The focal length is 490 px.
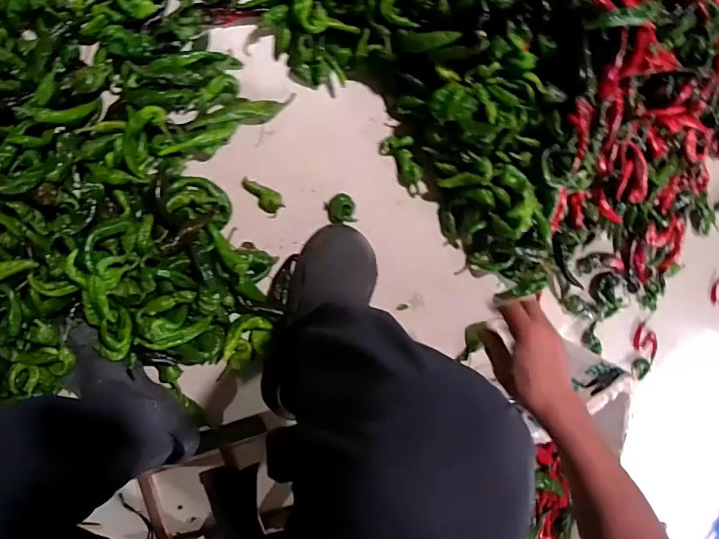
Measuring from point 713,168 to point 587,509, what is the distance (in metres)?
0.916

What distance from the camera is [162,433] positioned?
1.823 ft

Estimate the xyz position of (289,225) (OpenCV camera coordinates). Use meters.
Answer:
(-0.094, -0.059, 0.648)

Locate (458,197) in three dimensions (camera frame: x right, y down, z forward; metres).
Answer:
(0.139, -0.098, 0.666)

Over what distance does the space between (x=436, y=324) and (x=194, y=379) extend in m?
0.372

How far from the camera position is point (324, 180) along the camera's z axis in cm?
64.8

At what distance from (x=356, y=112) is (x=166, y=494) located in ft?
2.161

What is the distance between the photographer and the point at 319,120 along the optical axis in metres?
0.625

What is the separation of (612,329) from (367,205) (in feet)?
1.961

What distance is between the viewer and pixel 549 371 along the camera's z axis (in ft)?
1.484

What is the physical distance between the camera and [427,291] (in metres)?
0.739

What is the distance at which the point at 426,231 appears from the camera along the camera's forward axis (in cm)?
72.1

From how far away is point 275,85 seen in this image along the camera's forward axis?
0.595 m

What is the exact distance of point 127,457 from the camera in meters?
0.476

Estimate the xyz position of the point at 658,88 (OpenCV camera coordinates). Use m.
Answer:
(0.474, -0.263, 0.614)

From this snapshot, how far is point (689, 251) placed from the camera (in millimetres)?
939

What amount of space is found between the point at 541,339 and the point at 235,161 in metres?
0.427

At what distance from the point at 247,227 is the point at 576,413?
0.460m
